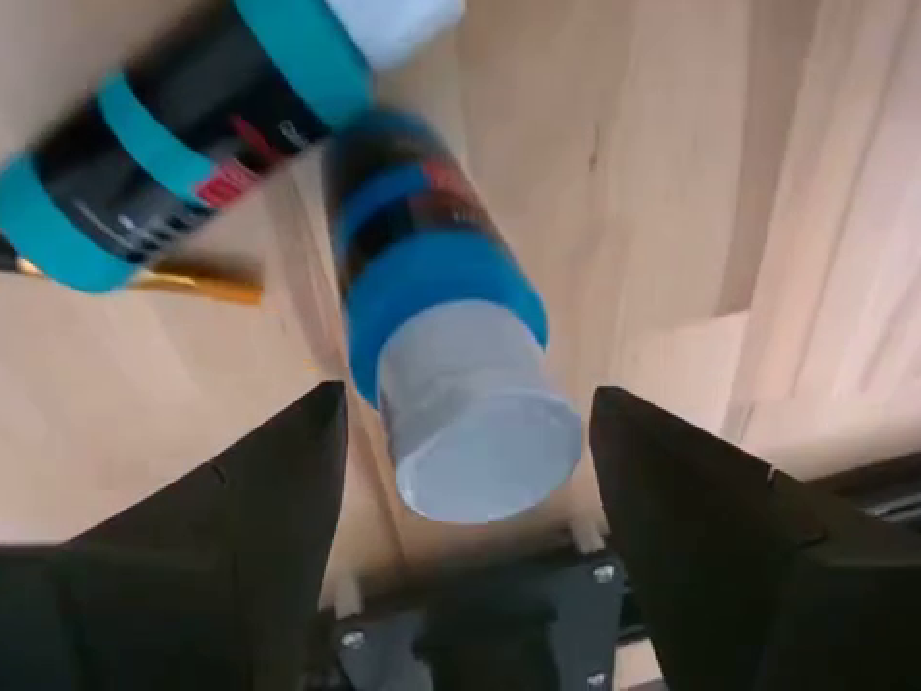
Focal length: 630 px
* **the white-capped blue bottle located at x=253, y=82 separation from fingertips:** 8 cm.
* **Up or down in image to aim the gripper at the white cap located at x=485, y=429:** Up.
